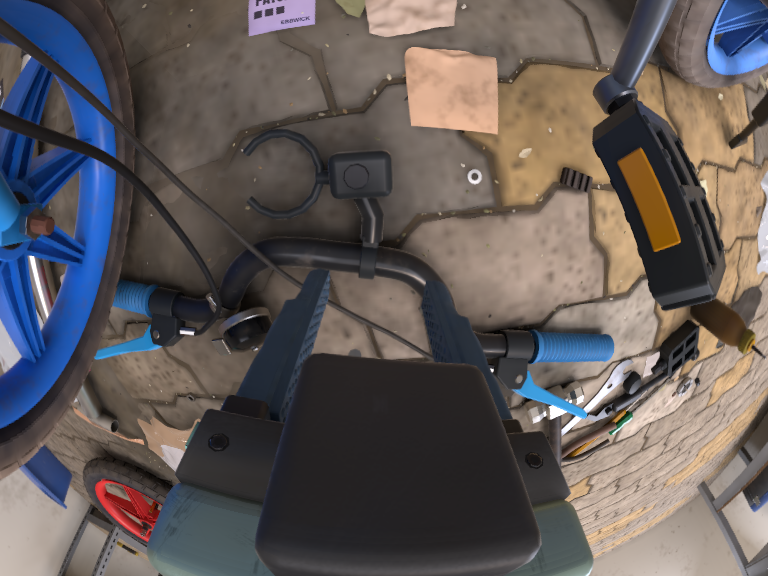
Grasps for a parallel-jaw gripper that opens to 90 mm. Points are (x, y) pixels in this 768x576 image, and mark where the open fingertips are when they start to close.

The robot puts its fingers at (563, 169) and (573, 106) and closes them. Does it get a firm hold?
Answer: No

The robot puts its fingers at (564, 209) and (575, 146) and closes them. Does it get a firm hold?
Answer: Yes

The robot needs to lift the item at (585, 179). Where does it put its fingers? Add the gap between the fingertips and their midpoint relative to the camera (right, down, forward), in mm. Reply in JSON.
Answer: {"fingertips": [[568, 200], [578, 158]], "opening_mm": 36, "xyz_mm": [154, -88, 205]}

